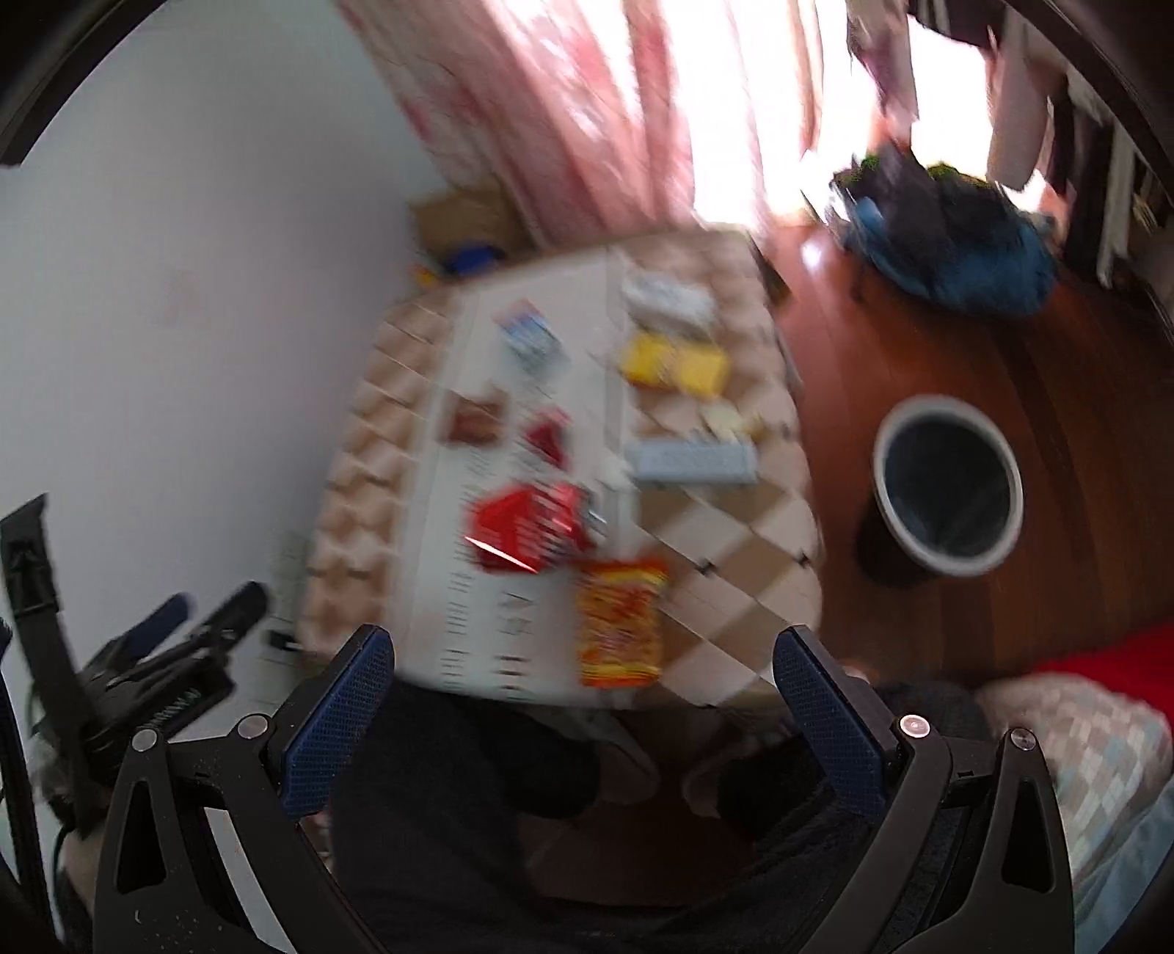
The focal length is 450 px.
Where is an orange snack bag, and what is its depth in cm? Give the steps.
Location: (621, 624)
Endpoints: (579, 624), (659, 622)
Size in pixels = √((659 - 579)² + (624 - 622)²) = 80 px
Physical size ≈ 6.2 cm
Distance = focal length × physical size / size in pixels = 450 × 6.2 / 80 = 34.9 cm
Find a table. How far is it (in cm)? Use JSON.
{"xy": [742, 544], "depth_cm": 35.8}
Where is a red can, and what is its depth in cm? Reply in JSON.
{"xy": [533, 525], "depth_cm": 37.2}
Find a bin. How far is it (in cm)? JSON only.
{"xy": [947, 489], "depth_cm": 57.5}
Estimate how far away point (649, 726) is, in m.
0.691
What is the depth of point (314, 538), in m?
0.841
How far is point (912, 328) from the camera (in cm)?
81.8
